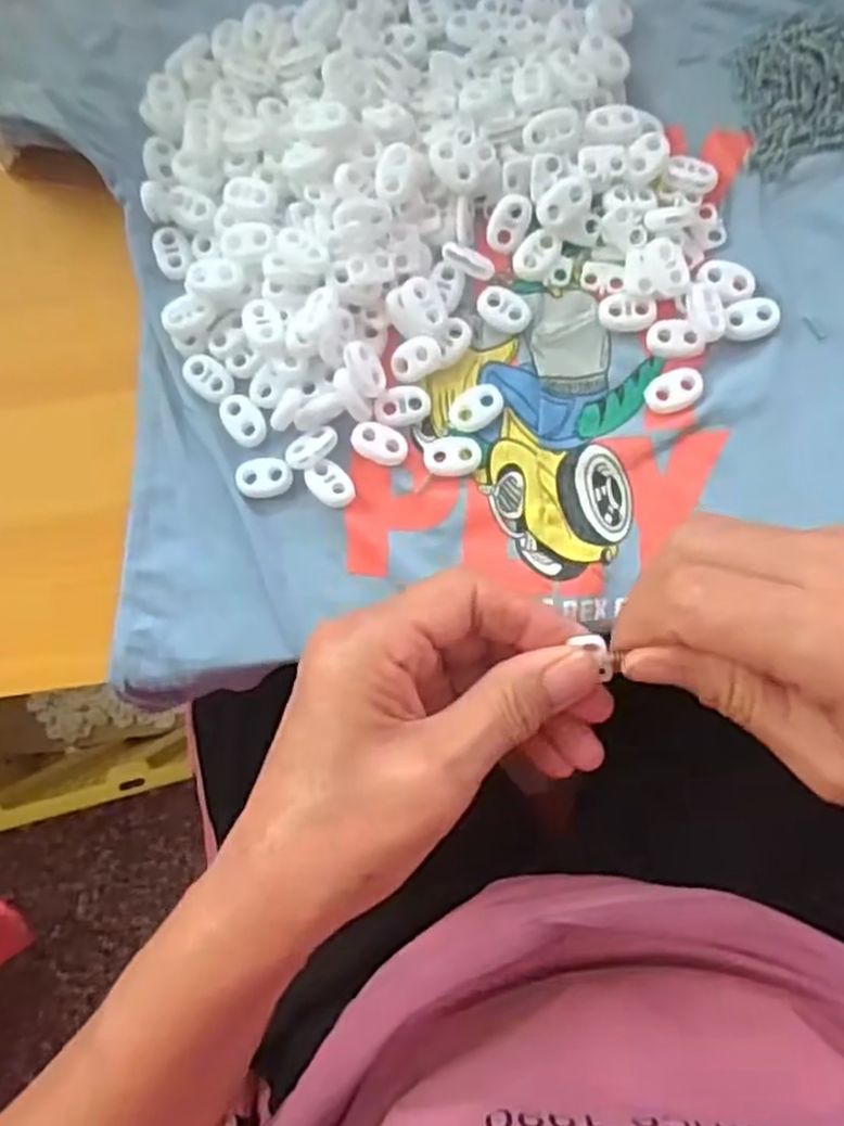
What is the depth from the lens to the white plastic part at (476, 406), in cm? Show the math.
Edge pixels: (448, 410), (503, 409)
Real size across the line of sight ≈ 2.2 cm
Apparent size = √((503 − 448)² + (410 − 409)²) = 55 px
Focal length ≈ 810 px
Depth = focal length × real size / apparent size = 810 × 2.2 / 55 = 32.4 cm
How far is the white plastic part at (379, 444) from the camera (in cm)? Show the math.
Edge pixels: (352, 432), (407, 455)
Real size across the line of sight ≈ 2.4 cm
Apparent size = √((407 − 352)² + (455 − 432)²) = 60 px
Depth = focal length × real size / apparent size = 810 × 2.4 / 60 = 32.4 cm
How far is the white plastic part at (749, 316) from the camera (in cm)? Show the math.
Edge pixels: (725, 316), (781, 316)
Real size across the line of sight ≈ 2.2 cm
Apparent size = 781 − 725 = 56 px
Depth = focal length × real size / apparent size = 810 × 2.2 / 56 = 31.8 cm
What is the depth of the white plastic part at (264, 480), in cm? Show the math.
Edge pixels: (235, 477), (293, 477)
Real size across the line of sight ≈ 2.3 cm
Apparent size = 293 − 235 = 58 px
Depth = focal length × real size / apparent size = 810 × 2.3 / 58 = 32.1 cm
